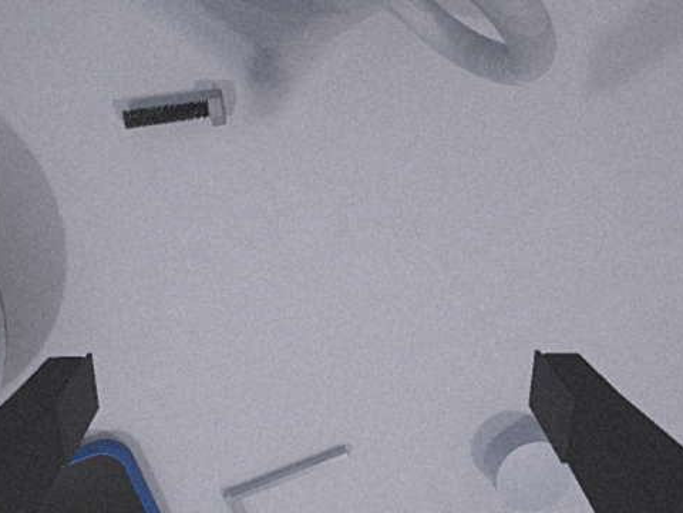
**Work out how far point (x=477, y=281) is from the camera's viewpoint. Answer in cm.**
22.6

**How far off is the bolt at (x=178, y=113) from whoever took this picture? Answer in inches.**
7.6

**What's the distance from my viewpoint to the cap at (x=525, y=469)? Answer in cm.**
23.2

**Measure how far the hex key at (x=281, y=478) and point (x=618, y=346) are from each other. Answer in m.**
0.128

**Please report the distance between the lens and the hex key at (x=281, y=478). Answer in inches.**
9.0

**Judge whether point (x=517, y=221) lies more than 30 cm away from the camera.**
Nope

